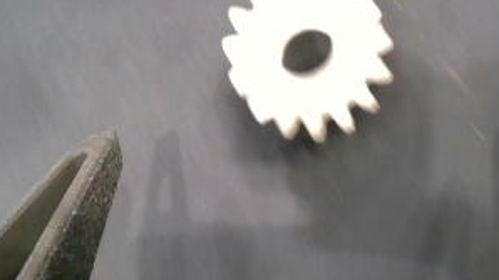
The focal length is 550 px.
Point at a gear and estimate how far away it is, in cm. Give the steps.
Pixel: (308, 44)
Opposite edges: (241, 95), (376, 7)
Apparent span = √((376 - 241)² + (95 - 7)²) = 161 px
Real span ≈ 4.1 cm
Depth = focal length · real span / apparent span = 550 · 4.1 / 161 = 14.0 cm
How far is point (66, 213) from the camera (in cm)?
9.7
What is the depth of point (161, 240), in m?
0.179
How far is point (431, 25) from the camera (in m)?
0.157
